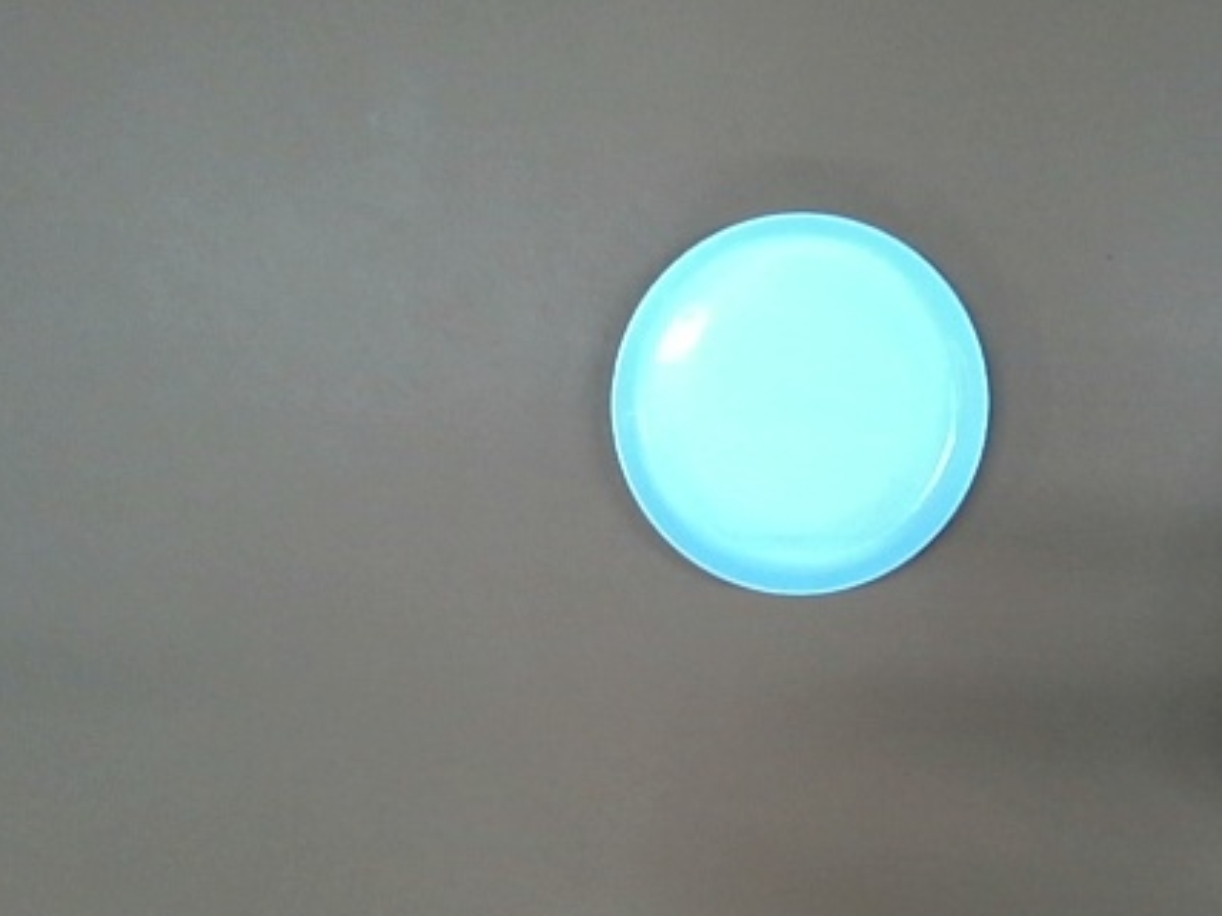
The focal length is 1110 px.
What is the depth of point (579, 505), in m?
0.575
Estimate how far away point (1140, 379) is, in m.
0.561
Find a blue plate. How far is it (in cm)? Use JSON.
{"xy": [799, 385], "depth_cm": 55.9}
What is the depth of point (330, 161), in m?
0.543
